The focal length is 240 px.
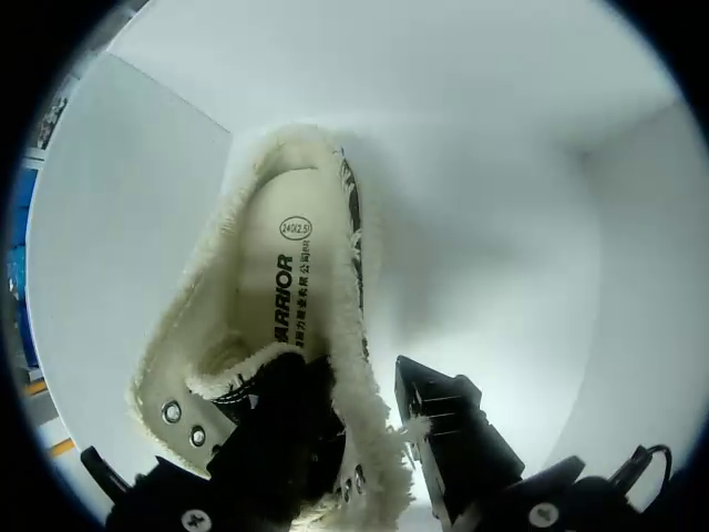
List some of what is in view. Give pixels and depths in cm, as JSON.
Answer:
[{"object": "white cardboard shoebox", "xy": [499, 166], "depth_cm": 11.7}, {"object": "navy-and-cream fleece-lined sneaker", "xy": [295, 288], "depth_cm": 10.2}]

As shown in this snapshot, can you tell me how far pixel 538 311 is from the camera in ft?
0.385

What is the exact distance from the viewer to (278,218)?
105 mm

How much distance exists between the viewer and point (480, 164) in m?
0.118

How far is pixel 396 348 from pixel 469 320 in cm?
4.5

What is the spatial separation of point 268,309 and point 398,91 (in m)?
0.137

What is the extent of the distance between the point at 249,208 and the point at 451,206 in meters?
0.108

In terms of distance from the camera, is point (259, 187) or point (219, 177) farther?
point (219, 177)

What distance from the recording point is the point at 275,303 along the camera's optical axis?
102mm

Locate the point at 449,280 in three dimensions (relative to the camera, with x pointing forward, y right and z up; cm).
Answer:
(12.4, 4.9, -0.4)

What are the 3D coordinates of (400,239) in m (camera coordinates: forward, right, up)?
(0.126, 0.021, 0.019)

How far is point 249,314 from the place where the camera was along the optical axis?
0.101m

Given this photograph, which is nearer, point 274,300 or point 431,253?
point 274,300

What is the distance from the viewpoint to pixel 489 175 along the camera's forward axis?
11.8 centimetres

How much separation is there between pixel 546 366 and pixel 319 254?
0.167 metres

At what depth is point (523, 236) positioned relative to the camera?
0.384 feet

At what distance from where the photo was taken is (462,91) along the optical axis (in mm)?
94

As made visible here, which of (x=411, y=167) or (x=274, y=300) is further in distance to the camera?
(x=411, y=167)
